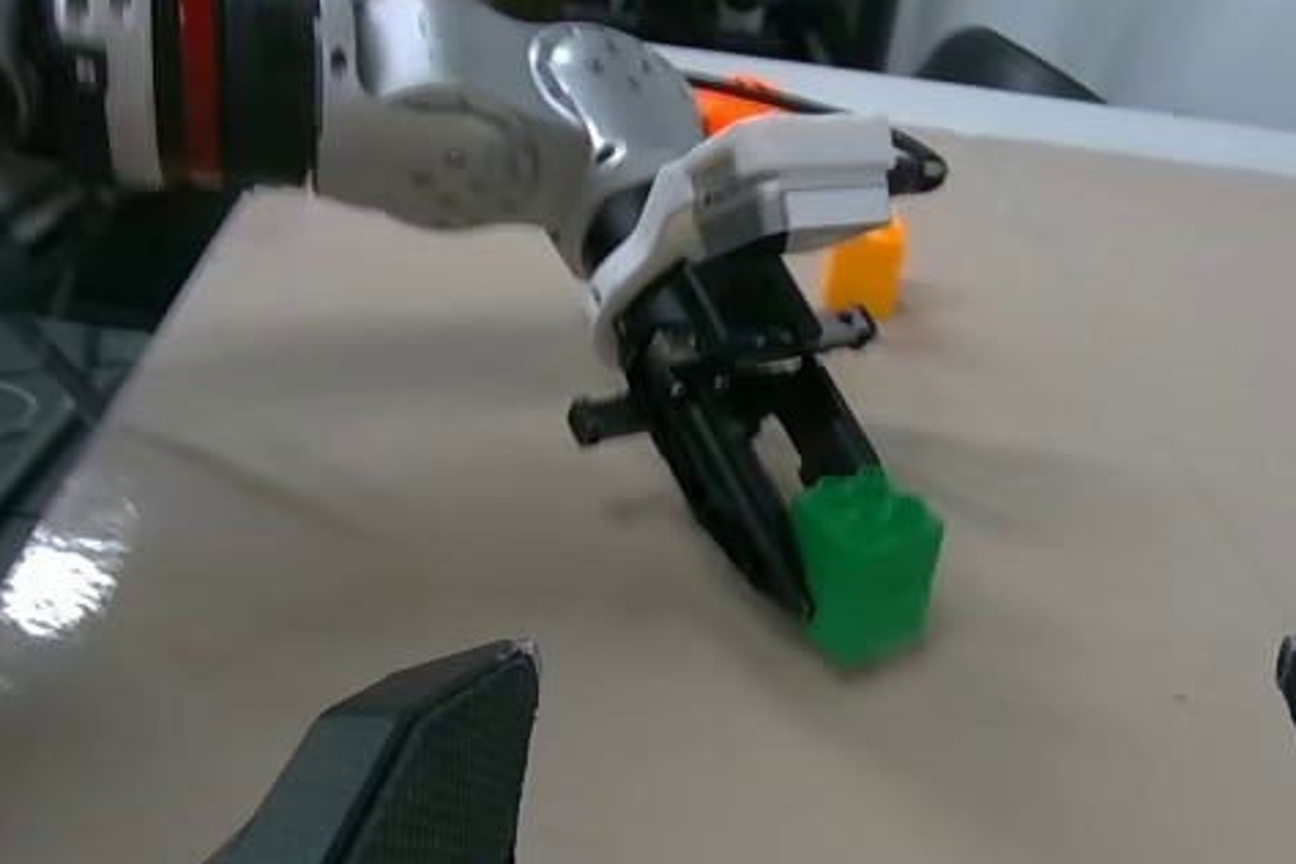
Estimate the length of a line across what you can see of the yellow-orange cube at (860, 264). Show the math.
True span ≈ 3.2 cm
Opposite edges: (828, 260), (901, 270)
Span in the image = √((901 - 828)² + (270 - 260)²) = 74 px
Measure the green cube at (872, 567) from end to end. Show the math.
True span ≈ 5.2 cm
Opposite edges: (860, 475), (885, 654)
Span in the image = √((885 - 860)² + (654 - 475)²) = 181 px
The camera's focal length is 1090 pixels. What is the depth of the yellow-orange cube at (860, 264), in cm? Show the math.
Depth = focal length × true span / span in the image = 1090 × 3.2 / 74 = 47.1 cm
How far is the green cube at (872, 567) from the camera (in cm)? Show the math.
Depth = focal length × true span / span in the image = 1090 × 5.2 / 181 = 31.3 cm
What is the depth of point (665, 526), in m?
0.34
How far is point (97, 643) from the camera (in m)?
0.27
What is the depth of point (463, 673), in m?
0.09
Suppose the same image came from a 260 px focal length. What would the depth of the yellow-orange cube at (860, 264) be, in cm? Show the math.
Depth = focal length × true span / span in the image = 260 × 3.2 / 74 = 11.2 cm
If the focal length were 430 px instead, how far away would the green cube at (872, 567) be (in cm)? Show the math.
Depth = focal length × true span / span in the image = 430 × 5.2 / 181 = 12.4 cm
